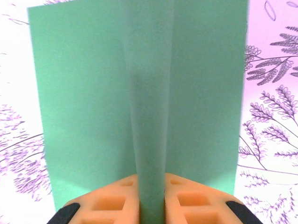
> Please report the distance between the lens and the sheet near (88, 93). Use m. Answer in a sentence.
The sheet near (88, 93) lies at roughly 0.117m from the camera.
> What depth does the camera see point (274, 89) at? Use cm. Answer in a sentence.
Seen from the camera, point (274, 89) lies at a depth of 11.3cm.
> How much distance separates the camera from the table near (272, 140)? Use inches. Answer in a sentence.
In this image, the depth of the table near (272, 140) is roughly 4.5in.
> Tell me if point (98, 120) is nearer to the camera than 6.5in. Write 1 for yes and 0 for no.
1
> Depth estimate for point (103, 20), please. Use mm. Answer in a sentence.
The estimated depth of point (103, 20) from the camera is 114mm.
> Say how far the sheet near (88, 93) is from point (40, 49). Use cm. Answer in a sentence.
Going straight from the sheet near (88, 93) to point (40, 49) covers 4.3cm.
